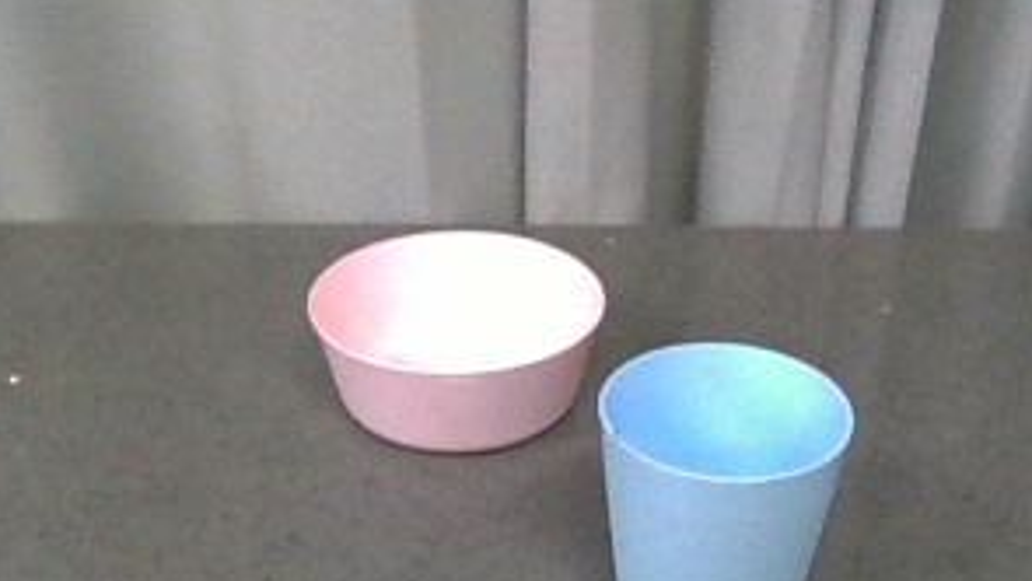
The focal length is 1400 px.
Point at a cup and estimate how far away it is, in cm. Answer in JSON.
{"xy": [722, 435], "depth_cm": 46.3}
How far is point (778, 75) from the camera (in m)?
0.673
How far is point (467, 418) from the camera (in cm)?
53.4
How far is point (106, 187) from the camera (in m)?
0.750
